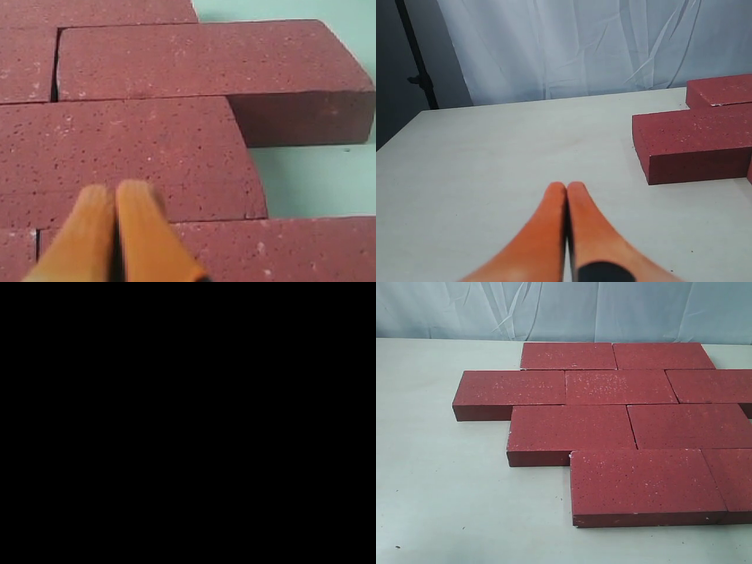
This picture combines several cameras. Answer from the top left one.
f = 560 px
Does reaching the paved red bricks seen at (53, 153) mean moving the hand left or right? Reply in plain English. To reach the paved red bricks seen at (53, 153), the hand has to go left.
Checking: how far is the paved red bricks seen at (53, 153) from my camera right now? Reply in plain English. The paved red bricks seen at (53, 153) sits 0.35 meters from the camera.
